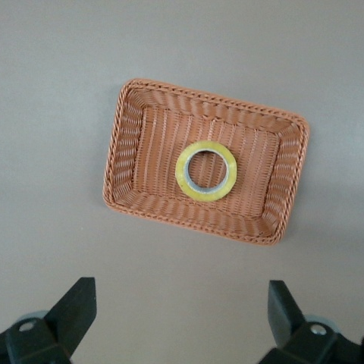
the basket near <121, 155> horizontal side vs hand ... left
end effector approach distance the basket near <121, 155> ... 15.8 inches
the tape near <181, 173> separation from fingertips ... 15.2 inches
